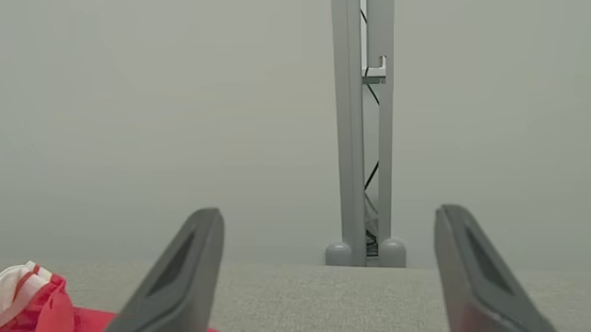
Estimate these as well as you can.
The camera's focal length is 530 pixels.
1. Which is farther away in this picture, the point at column 245, row 123 or the point at column 243, row 275?
In terms of distance to the camera, between the point at column 245, row 123 and the point at column 243, row 275 the larger belongs to the point at column 245, row 123.
2. Estimate the distance between the camera and the point at column 439, row 125.
Seen from the camera, the point at column 439, row 125 lies at a depth of 670mm.
3. In terms of distance to the camera, which is greater: the point at column 556, row 112 or the point at column 490, row 301?
Of the point at column 556, row 112 and the point at column 490, row 301, the one with the larger depth is the point at column 556, row 112.
4. How much distance lies between the point at column 243, row 275 and the point at column 391, row 80, point to point?
A straight line from the point at column 243, row 275 to the point at column 391, row 80 would be 336mm long.
5. Quick one: depth of the point at column 151, row 23?
Measured from the camera, the point at column 151, row 23 is 670mm away.
6. Distance from camera to the point at column 391, row 80: does it exceed 300mm?
yes
